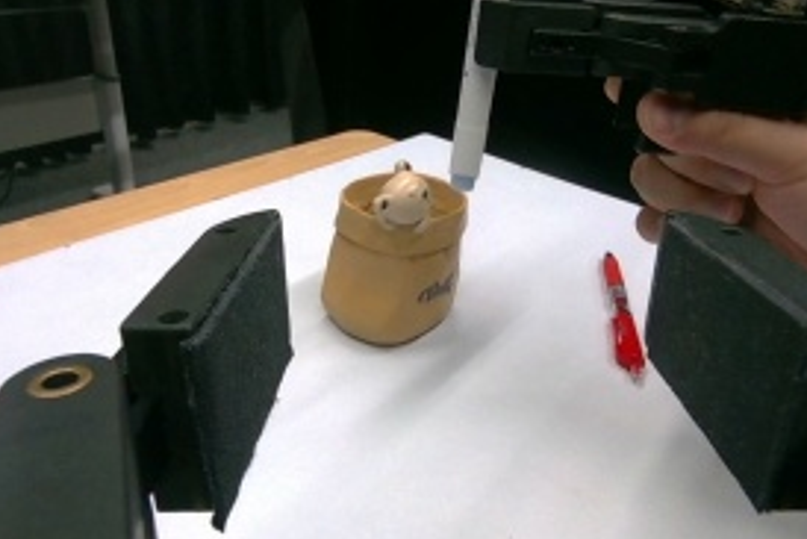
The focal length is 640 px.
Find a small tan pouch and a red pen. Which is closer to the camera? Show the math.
Small tan pouch: at (393, 275), depth: about 34.9 cm
Red pen: at (619, 316), depth: about 40.3 cm
Compare the depths: 34.9 < 40.3
Answer: small tan pouch
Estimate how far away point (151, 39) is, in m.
2.267
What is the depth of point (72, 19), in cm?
198.7
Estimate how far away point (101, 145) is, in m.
2.281
